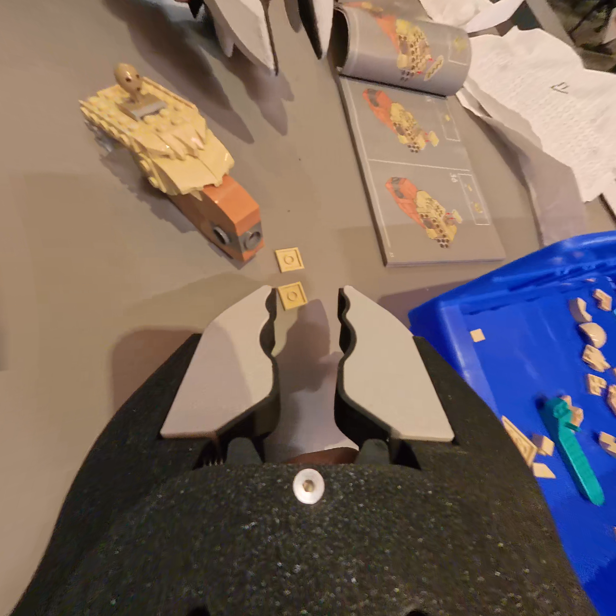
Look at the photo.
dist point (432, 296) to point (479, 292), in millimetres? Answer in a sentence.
Between point (432, 296) and point (479, 292), the distance is 73 millimetres.
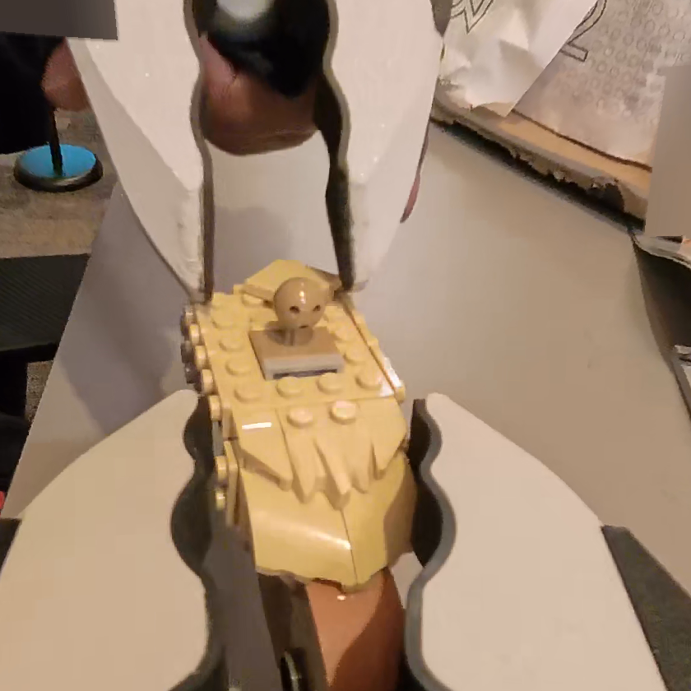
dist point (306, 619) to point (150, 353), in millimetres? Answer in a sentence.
Between point (306, 619) and point (150, 353), the distance is 179 millimetres.
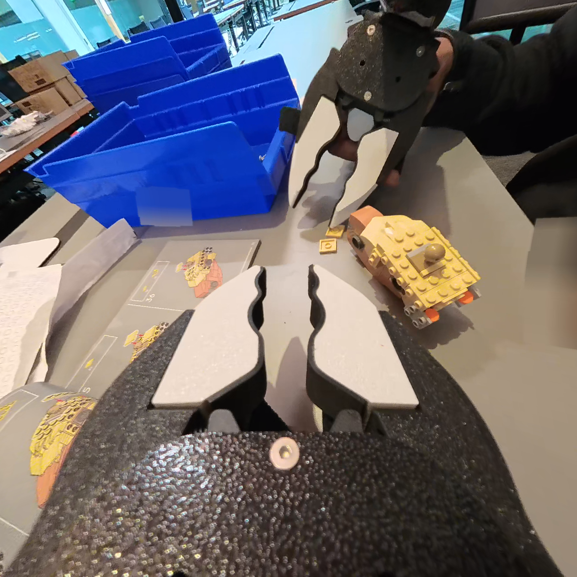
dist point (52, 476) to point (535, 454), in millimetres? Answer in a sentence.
Between point (52, 476) and point (535, 454), the distance is 253 millimetres.
